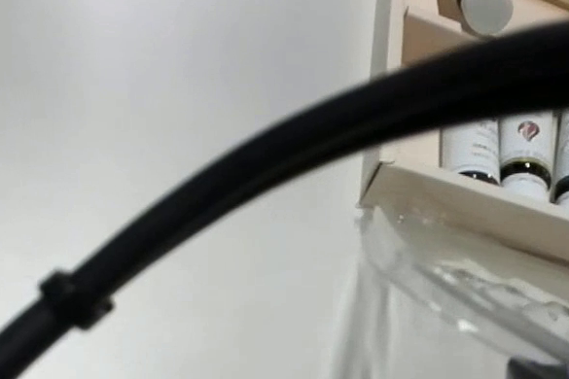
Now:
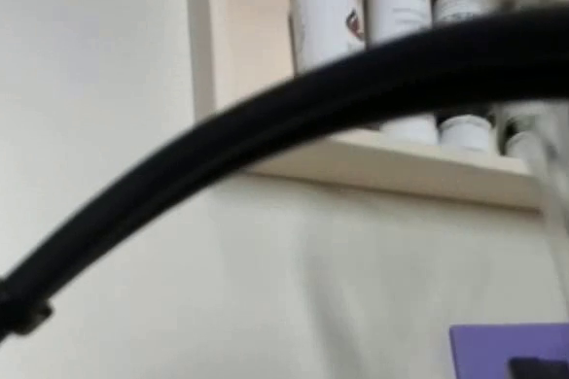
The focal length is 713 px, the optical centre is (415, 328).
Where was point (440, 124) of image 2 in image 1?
[558, 194]
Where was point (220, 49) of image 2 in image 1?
hidden
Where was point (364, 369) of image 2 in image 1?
[473, 377]
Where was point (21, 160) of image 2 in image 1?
hidden
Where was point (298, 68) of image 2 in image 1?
[448, 141]
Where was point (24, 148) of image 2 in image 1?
hidden
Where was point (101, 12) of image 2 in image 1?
[310, 94]
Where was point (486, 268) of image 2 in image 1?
out of view
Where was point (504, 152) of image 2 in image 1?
out of view
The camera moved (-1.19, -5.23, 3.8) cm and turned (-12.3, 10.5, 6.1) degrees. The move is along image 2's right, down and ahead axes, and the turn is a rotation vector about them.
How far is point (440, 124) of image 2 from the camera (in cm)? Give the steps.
Match in image 1: (558, 194)
Lens distortion: small
With the camera's turn undone = (558, 194) rotated by (12.3, -10.5, -6.1) degrees = (406, 22)
Disparity in y = 22 − 124 = -102 px
Pixels from centre = 22 − 328 = -306 px
Depth = (focal length × move down − pixels from centre × move ahead) / disparity = (713 × (-5.23) − (-306) × 3.8) / (-102) = (-3728.99 − (-1162.8)) / (-102) = -2566.19 / (-102) = 25.2 cm
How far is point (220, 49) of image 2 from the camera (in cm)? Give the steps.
Match in image 1: hidden, so can't triangulate
Depth ≈ 20.8 cm
